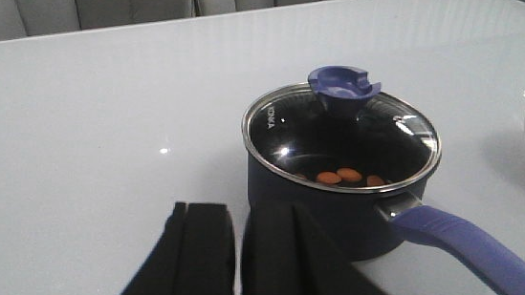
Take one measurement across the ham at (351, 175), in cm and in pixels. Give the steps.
Actual size: about 2.3 cm
Edge pixels: (338, 175), (361, 175)
Apparent size = 361 - 338 = 23 px
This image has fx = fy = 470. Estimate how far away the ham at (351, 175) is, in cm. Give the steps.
Distance = focal length * actual size / apparent size = 470 * 2.3 / 23 = 47.0 cm
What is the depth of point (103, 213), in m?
0.461
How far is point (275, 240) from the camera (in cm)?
10.0
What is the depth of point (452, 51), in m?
0.765
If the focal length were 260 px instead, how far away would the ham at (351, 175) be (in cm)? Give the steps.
Distance = focal length * actual size / apparent size = 260 * 2.3 / 23 = 26.0 cm
